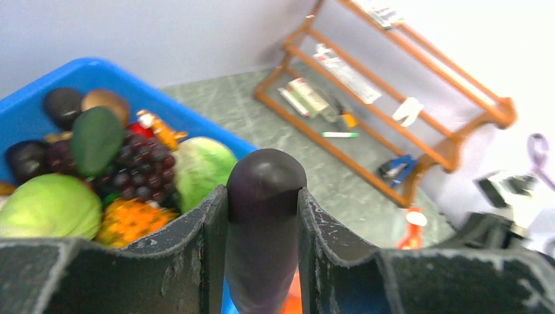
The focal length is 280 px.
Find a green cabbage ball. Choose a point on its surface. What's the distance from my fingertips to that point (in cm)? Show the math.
Where the fingertips would meet: at (265, 192), depth ≈ 14.9 cm
Green cabbage ball: at (205, 158), depth ≈ 41.9 cm
Forward = object depth - fingertip depth = 41.9 - 14.9 = 27.0 cm
Right of the fingertips ≈ -10.0 cm
Down from the fingertips ≈ -1.8 cm
Total distance = √(forward² + right² + down²) = √(27.0² + (-10.0)² + (-1.8)²) = 28.8 cm
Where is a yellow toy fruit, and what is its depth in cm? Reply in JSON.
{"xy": [133, 219], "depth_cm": 36.4}
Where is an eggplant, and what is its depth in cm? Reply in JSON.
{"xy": [266, 181], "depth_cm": 13.7}
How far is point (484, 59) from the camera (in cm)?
64.3
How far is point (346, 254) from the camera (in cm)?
6.6
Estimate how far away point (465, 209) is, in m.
0.795
